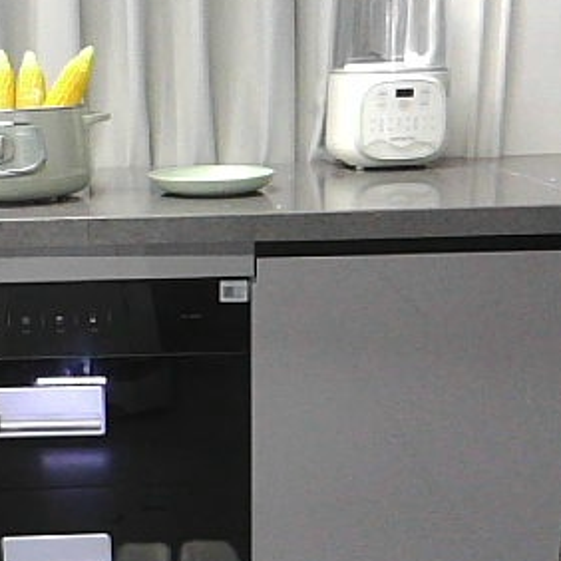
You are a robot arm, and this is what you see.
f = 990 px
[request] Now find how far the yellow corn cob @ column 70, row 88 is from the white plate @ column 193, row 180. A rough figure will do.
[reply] It comes to 228 mm.
